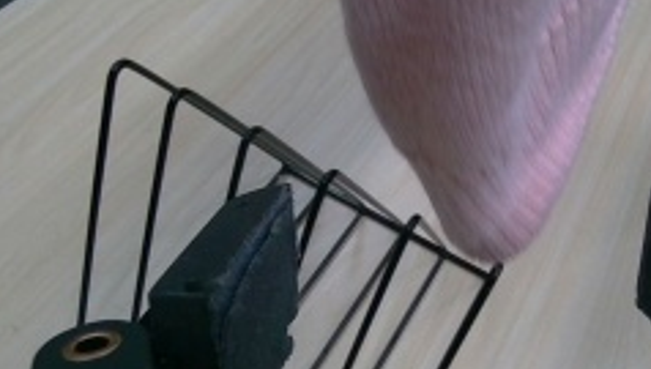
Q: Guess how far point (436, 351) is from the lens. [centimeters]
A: approximately 34.9 cm
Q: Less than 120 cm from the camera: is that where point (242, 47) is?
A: yes
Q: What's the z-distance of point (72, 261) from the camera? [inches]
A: approximately 15.2 in
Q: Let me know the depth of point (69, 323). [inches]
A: approximately 14.3 in
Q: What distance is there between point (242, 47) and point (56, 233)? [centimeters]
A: approximately 19.5 cm
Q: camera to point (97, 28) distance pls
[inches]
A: approximately 19.6 in
